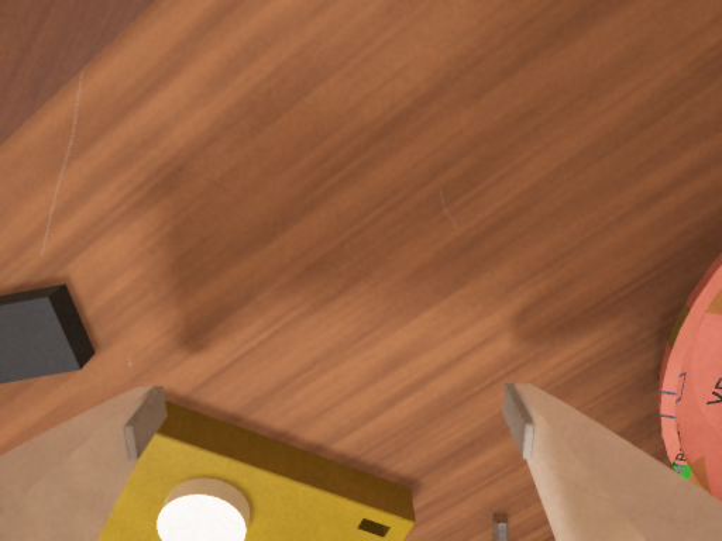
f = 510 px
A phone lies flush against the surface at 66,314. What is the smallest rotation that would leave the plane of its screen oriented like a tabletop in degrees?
Approximately 90°

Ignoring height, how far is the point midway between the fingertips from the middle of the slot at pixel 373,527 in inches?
Approximately 2.4 inches

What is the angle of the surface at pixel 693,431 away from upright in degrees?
Approximately 50°

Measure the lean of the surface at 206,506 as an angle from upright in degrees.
Approximately 90°

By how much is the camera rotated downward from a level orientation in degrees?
Approximately 69°

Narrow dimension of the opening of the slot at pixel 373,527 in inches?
Approximately 0.2 inches

